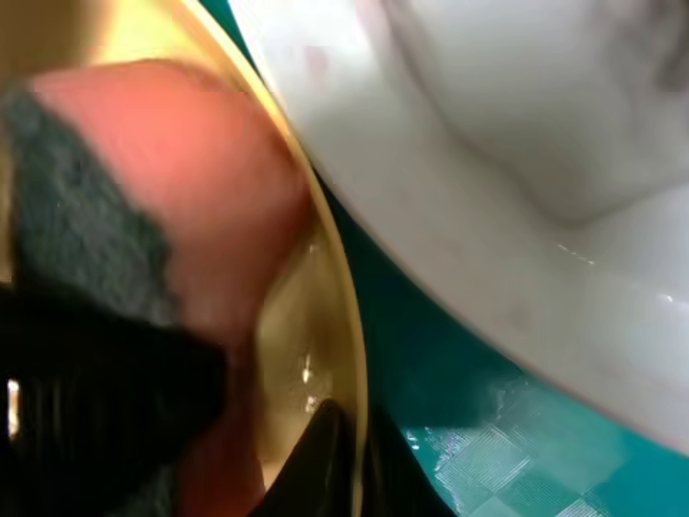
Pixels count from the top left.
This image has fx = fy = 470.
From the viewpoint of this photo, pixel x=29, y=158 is 69 mm away.
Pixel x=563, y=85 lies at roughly 76 mm from the camera.
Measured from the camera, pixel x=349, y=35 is 78 mm away.
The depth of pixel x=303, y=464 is 67 mm.
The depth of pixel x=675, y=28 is 71 mm.
